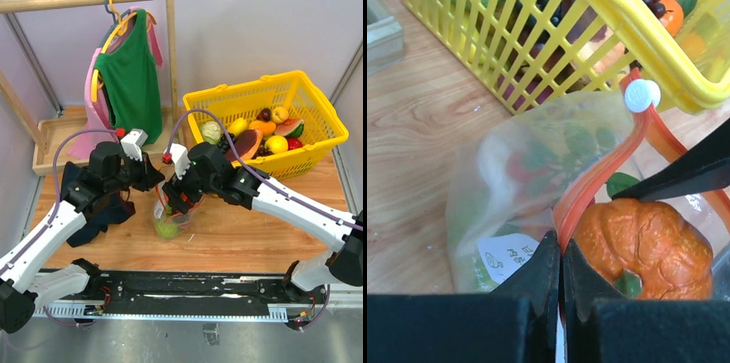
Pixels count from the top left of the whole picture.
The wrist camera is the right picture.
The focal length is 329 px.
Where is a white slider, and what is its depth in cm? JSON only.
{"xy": [641, 95], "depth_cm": 16.0}
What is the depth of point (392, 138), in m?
0.340
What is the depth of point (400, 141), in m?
0.343
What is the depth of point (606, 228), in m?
0.157
